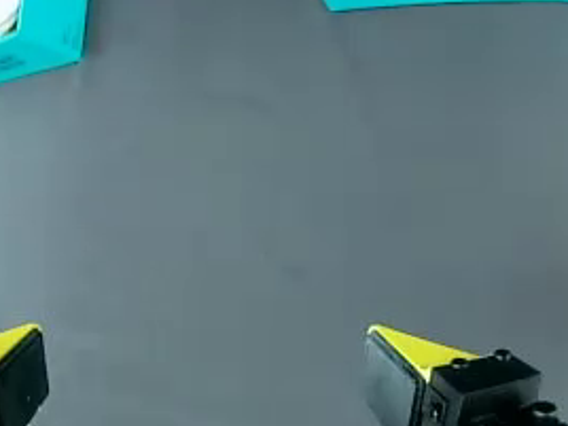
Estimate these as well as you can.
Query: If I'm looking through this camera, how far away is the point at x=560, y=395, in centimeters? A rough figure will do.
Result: 41
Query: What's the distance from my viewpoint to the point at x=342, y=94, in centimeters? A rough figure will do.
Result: 50
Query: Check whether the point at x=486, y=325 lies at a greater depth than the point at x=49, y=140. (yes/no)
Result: no
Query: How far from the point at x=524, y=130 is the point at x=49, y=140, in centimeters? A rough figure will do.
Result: 68
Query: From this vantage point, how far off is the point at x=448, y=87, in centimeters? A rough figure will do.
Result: 46
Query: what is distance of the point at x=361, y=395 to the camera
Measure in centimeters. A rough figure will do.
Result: 49
